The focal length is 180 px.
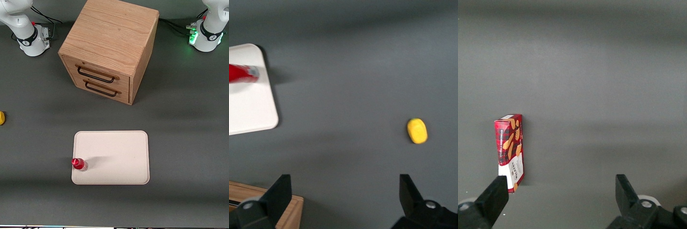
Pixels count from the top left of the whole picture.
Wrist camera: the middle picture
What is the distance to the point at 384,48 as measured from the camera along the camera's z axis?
0.531m

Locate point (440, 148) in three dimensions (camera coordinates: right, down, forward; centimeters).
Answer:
(31.4, 11.0, 57.4)

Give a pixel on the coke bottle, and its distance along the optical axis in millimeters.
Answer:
(229, 73), 462 millimeters

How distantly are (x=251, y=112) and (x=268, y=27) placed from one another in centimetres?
26.7

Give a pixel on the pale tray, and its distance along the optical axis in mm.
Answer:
(238, 107), 608 mm

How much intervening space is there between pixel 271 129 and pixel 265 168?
14.6 cm

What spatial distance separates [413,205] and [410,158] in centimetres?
52.9

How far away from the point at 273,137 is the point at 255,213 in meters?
0.560

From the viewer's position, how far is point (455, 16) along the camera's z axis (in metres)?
0.497

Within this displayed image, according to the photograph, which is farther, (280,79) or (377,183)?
(377,183)

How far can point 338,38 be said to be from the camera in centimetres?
53.8

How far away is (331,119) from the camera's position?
58.7cm

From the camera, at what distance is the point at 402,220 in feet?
0.246

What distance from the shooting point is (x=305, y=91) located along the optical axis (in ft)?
1.897

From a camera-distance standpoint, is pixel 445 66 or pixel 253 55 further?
pixel 253 55

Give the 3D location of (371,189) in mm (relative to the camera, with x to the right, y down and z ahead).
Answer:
(98, 258, 623)

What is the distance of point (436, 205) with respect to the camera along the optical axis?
9.0cm

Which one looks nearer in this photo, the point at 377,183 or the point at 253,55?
the point at 253,55

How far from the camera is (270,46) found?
0.562 meters
